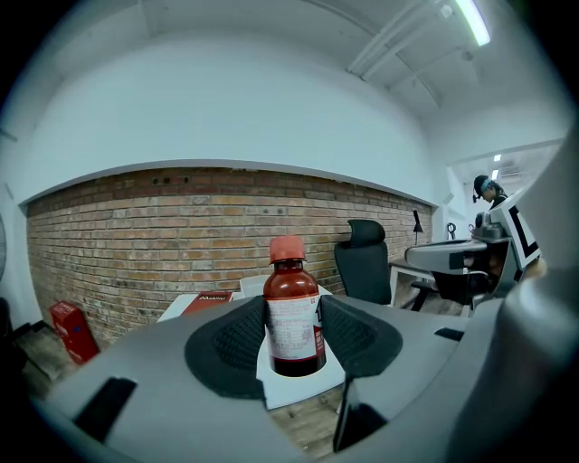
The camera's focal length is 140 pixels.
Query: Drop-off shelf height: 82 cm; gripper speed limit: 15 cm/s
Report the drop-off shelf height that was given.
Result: The drop-off shelf height is 82 cm.
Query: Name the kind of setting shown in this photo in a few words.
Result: An indoor office or workshop space
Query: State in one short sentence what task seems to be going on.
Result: The gripper seems to be picking up or holding a bottle.
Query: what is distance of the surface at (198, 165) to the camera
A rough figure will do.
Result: About 537 millimeters.
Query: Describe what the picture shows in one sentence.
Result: A wide-angle view from a gripper shows a brown bottle with a red cap and a white label between its dark fingers, with a brick wall, an office chair and a person in the background.
